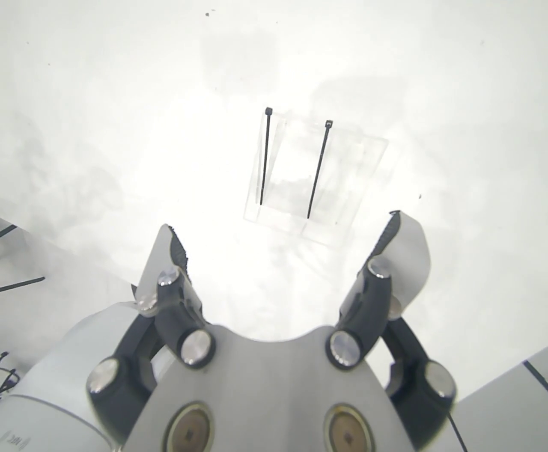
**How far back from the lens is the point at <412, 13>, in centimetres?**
13.1

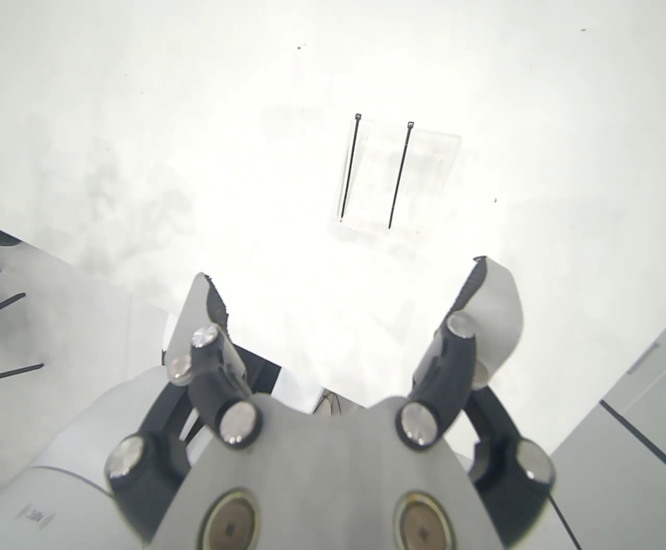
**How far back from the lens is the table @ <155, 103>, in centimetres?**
27.2

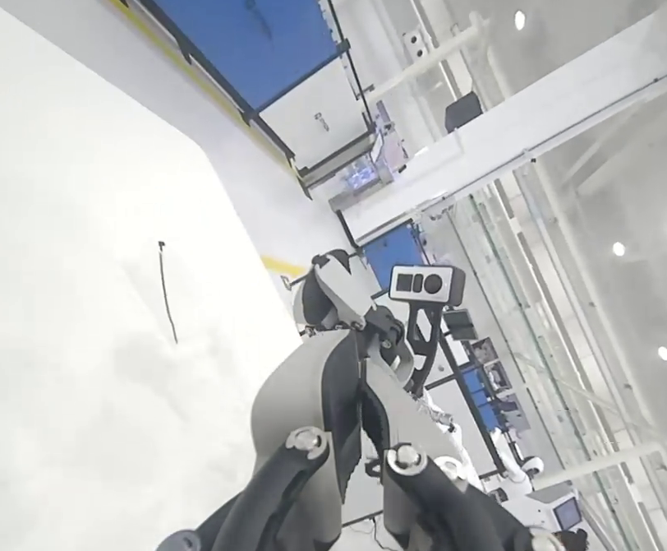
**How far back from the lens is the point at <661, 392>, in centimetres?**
345.0

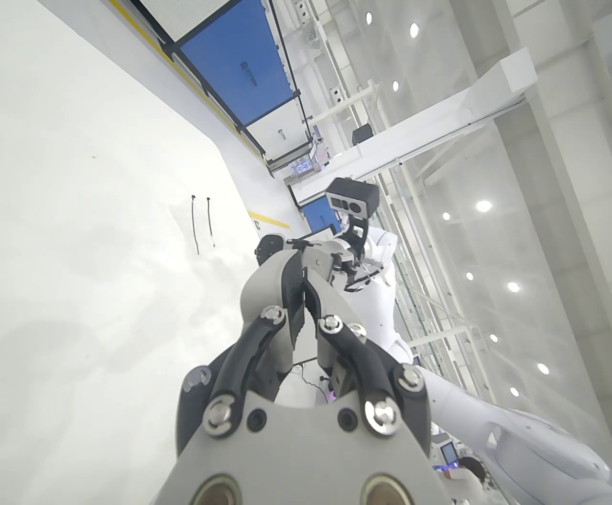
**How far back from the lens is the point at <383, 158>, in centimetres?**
282.6

